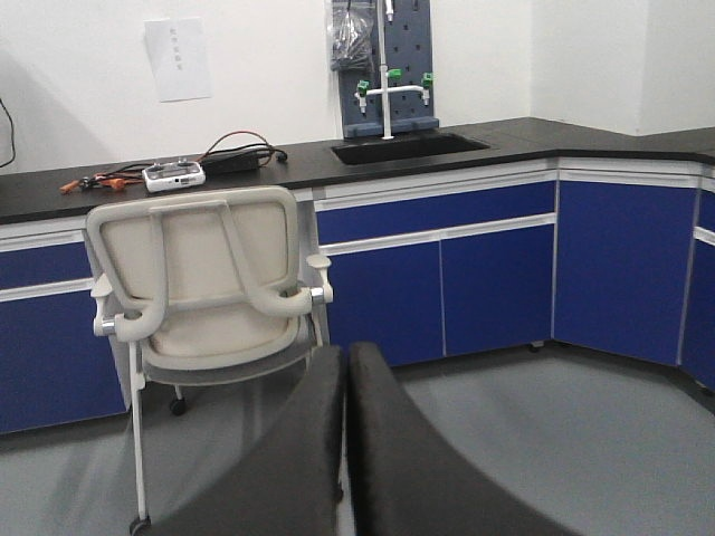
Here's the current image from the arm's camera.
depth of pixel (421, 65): 2.24 m
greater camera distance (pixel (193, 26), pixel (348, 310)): pixel (193, 26)
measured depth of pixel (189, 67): 2.14 m
